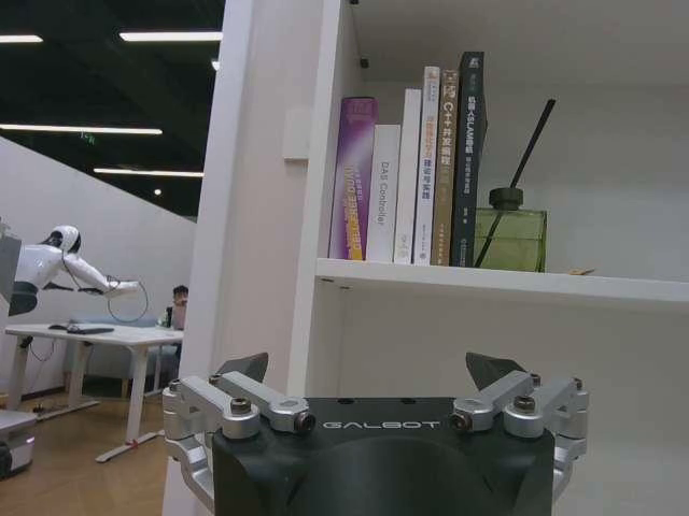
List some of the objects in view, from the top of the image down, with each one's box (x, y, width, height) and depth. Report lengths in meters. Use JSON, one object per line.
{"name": "black book", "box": [450, 52, 38, 215], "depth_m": 0.469}
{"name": "white book", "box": [413, 67, 27, 199], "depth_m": 0.470}
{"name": "brown book", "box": [431, 70, 28, 196], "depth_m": 0.476}
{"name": "white book", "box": [394, 89, 27, 175], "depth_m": 0.477}
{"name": "purple book", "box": [328, 98, 50, 162], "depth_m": 0.493}
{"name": "white book", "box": [366, 125, 34, 138], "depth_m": 0.484}
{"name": "green glass diffuser bottle", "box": [475, 187, 72, 85], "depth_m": 0.508}
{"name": "white humanoid robot", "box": [10, 226, 129, 90], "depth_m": 2.344}
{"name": "white desk", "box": [5, 324, 178, 138], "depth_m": 2.742}

